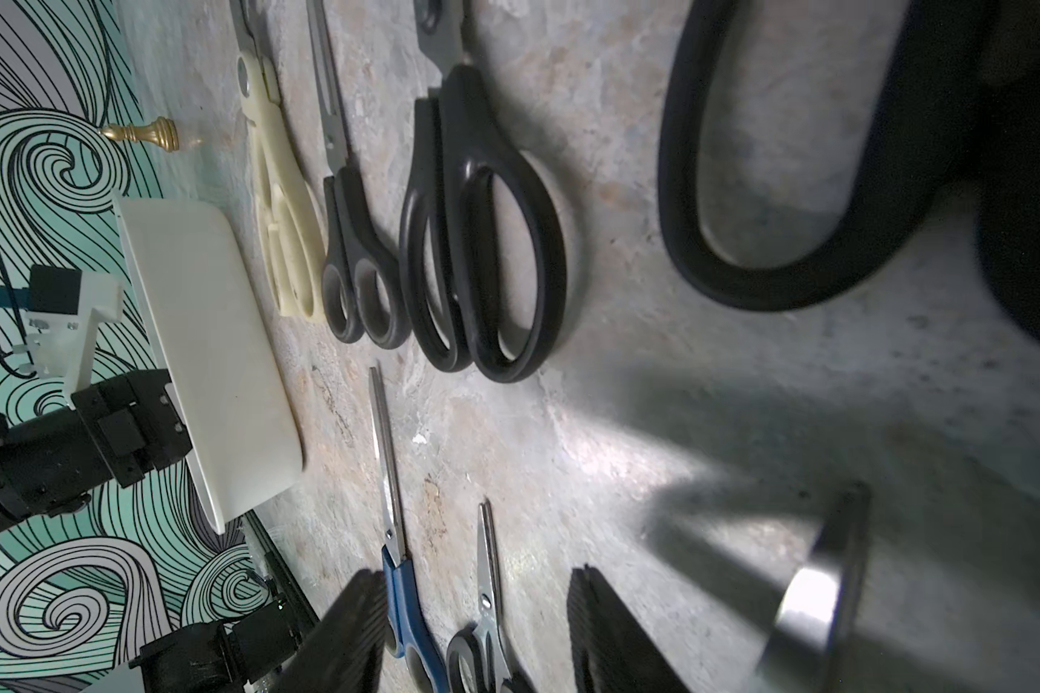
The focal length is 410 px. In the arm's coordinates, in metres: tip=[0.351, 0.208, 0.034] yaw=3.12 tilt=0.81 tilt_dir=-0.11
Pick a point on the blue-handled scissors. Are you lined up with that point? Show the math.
Blue-handled scissors: at (408, 626)
Spot straight below the gripper: (561, 511)
Gap right in the picture ≈ -0.077 m
Gap up in the picture ≈ -0.120 m
Picture right, in the arm's axes = (cos(yaw), sin(yaw)) = (cos(3.12), sin(3.12)) = (-1.000, 0.022)
Picture up, in the arm's axes = (-sin(yaw), cos(yaw)) = (-0.022, -1.000)
Move = gap right × picture right + gap up × picture up = -0.077 × (-1.000, 0.022) + (-0.120) × (-0.022, -1.000) = (0.080, 0.118) m
Goal = tip + move = (0.351, 0.208) + (0.080, 0.118) = (0.431, 0.326) m
Distance to move = √(0.080² + 0.118²) = 0.143 m
Lined up (within 0.02 m)? 0.143 ≥ 0.02, so no
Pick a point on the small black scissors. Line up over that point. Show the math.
Small black scissors: at (465, 152)
Spot straight below the gripper: (561, 511)
Gap right in the picture ≈ -0.030 m
Gap up in the picture ≈ 0.087 m
Picture right, in the arm's axes = (cos(yaw), sin(yaw)) = (cos(3.12), sin(3.12)) = (-1.000, 0.022)
Picture up, in the arm's axes = (-sin(yaw), cos(yaw)) = (-0.022, -1.000)
Move = gap right × picture right + gap up × picture up = -0.030 × (-1.000, 0.022) + 0.087 × (-0.022, -1.000) = (0.028, -0.088) m
Goal = tip + move = (0.351, 0.208) + (0.028, -0.088) = (0.379, 0.120) m
Distance to move = √(0.028² + (-0.088)²) = 0.092 m
Lined up to begin with (within 0.02 m)? 0.092 ≥ 0.02, so no
